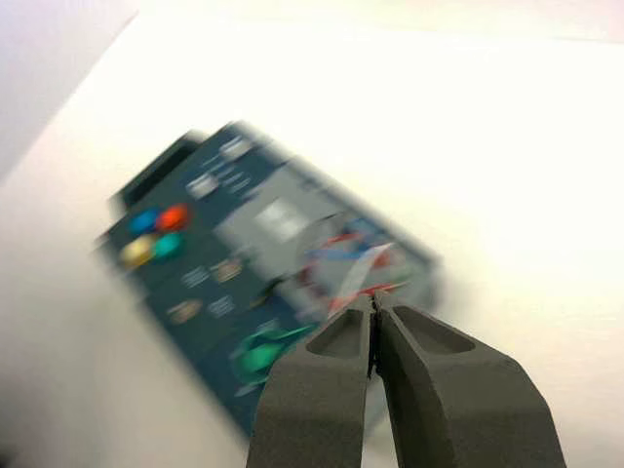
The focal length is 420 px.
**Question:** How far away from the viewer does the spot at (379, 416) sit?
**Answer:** The spot at (379, 416) is at a depth of 375 mm.

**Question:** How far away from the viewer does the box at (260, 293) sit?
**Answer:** The box at (260, 293) is at a depth of 395 mm.

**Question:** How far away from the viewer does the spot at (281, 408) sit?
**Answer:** The spot at (281, 408) is at a depth of 71 mm.

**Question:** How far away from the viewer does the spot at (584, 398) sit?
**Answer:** The spot at (584, 398) is at a depth of 346 mm.

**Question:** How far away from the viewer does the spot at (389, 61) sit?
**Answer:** The spot at (389, 61) is at a depth of 600 mm.

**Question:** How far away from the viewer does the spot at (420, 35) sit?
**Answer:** The spot at (420, 35) is at a depth of 606 mm.

